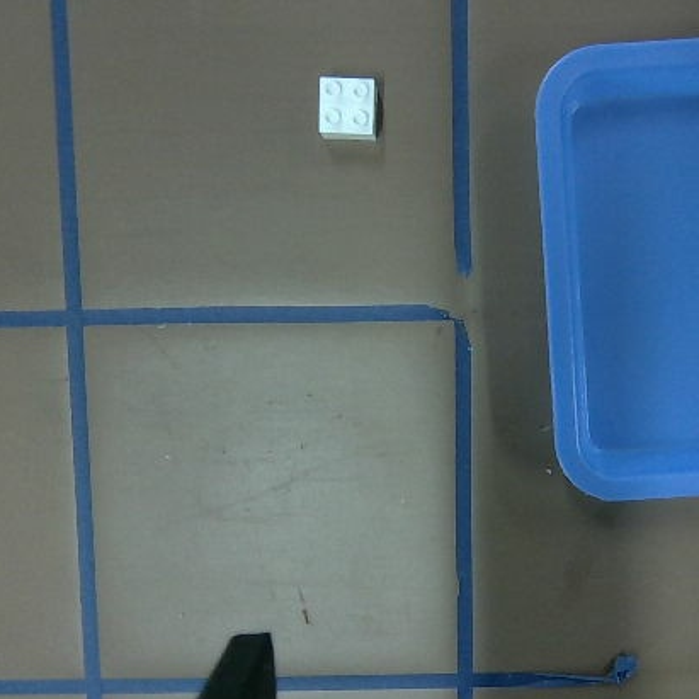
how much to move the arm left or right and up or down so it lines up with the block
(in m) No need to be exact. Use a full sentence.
The end effector points straight at the block after shifting 0.08 metres left and 0.17 metres up.
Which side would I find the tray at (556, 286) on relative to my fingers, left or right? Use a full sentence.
Relative to my fingers, the tray is on my right.
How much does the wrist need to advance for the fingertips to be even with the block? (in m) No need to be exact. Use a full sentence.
The remaining forward travel before the fingers are even with the block is 0.33 metres.
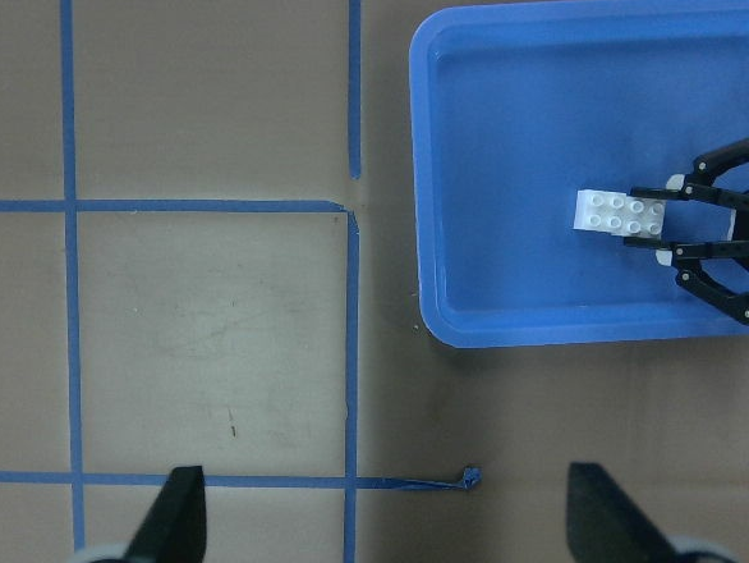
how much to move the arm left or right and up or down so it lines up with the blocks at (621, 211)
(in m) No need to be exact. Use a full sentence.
The end effector points straight at the blocks at (621, 211) after shifting 0.21 metres right and 0.06 metres up.
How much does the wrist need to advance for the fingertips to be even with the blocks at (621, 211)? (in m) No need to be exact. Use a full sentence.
The remaining forward travel before the fingers are even with the blocks at (621, 211) is 0.32 metres.
